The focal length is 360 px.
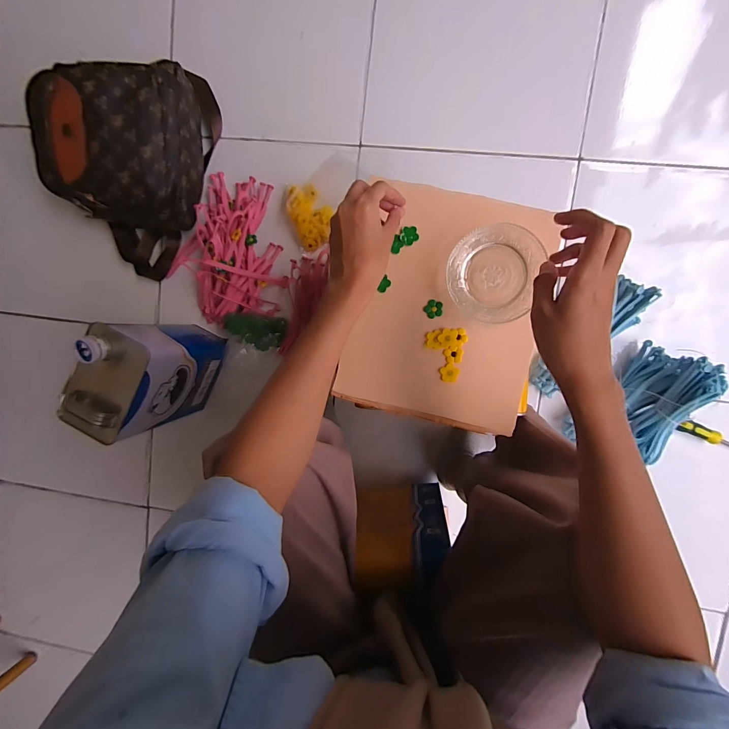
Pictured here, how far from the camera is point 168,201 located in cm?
62.3

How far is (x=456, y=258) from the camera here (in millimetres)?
428

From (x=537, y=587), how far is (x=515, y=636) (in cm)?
5.4

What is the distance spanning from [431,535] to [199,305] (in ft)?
1.935

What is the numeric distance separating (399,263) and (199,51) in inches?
23.78

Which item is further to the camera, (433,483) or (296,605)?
(433,483)

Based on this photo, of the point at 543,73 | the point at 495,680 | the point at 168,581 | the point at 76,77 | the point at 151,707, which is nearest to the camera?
the point at 151,707

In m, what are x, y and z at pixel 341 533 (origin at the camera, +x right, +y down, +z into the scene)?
(-0.027, 0.198, 0.421)

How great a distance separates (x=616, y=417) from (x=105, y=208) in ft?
2.769

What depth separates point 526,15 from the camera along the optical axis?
2.020 feet

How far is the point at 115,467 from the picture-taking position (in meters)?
1.044

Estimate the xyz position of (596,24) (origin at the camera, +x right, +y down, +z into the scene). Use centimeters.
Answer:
(38.1, -56.1, 59.2)

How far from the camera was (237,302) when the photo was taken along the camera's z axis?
2.272ft

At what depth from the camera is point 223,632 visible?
0.656 feet

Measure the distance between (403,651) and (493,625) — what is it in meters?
0.105

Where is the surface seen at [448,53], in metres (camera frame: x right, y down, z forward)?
(0.150, -0.559, 0.646)

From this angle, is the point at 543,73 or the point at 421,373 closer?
the point at 421,373

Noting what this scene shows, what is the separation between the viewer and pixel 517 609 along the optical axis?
0.323m

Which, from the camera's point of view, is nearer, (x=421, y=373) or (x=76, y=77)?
(x=421, y=373)

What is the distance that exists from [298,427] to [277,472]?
40 millimetres

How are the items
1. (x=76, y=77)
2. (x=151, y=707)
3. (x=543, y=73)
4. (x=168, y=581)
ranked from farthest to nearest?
(x=543, y=73)
(x=76, y=77)
(x=168, y=581)
(x=151, y=707)

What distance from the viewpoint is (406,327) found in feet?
1.512

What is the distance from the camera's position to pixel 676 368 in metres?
0.575
